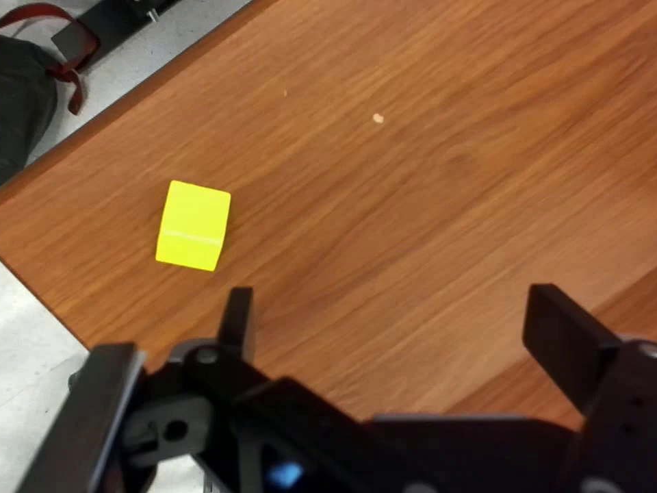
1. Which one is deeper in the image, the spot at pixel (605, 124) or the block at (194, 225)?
The spot at pixel (605, 124)
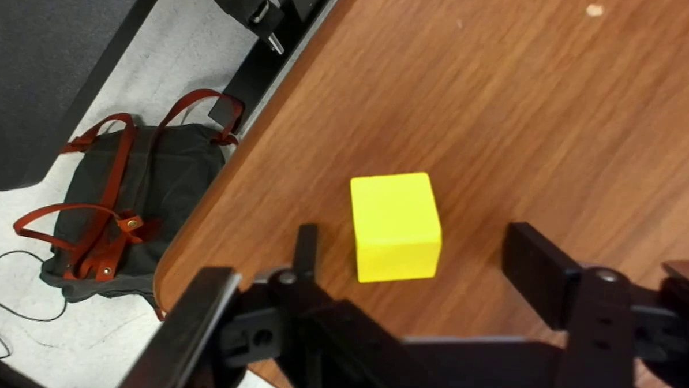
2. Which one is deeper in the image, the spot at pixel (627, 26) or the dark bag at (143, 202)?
The dark bag at (143, 202)
